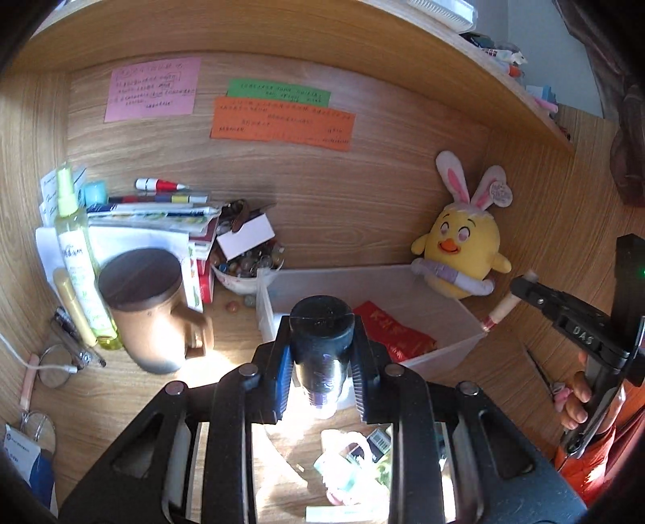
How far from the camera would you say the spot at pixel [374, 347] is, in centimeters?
9.3 cm

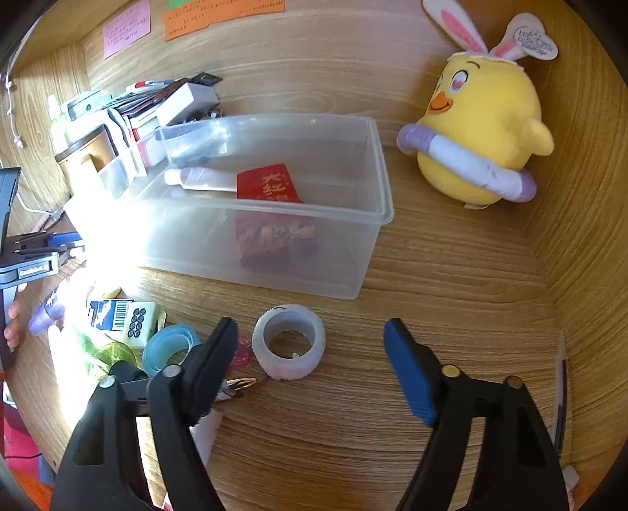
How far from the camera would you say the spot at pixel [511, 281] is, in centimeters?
16.0 cm

